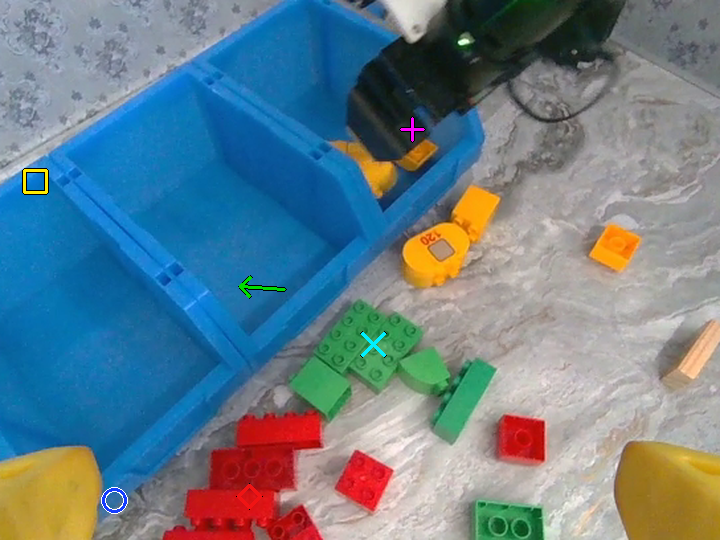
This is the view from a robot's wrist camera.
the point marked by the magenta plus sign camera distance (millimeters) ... 365
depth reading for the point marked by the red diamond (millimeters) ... 364
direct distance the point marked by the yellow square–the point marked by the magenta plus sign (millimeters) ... 309
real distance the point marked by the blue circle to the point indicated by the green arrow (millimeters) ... 204
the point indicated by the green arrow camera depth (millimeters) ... 483
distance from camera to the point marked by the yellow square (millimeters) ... 417
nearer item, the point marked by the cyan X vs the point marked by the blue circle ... point marked by the blue circle
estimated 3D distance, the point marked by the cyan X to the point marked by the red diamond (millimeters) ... 151
